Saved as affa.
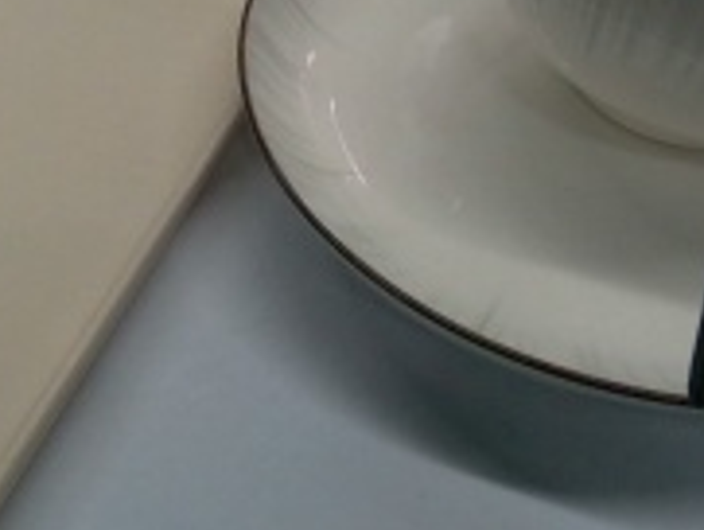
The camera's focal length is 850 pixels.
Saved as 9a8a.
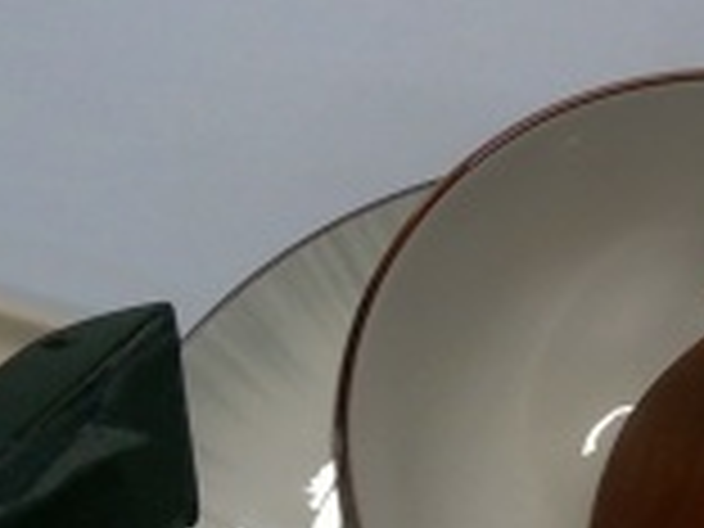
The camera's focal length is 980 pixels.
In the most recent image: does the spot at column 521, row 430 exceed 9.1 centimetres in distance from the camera yes
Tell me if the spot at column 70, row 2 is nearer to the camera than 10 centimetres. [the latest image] no
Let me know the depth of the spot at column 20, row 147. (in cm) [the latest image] Roughly 27.6 centimetres from the viewpoint.
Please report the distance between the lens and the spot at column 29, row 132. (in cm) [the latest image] About 27.8 centimetres from the camera.
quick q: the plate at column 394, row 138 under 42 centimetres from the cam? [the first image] yes
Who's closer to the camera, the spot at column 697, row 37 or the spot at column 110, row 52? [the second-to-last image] The spot at column 697, row 37, by the look of it.
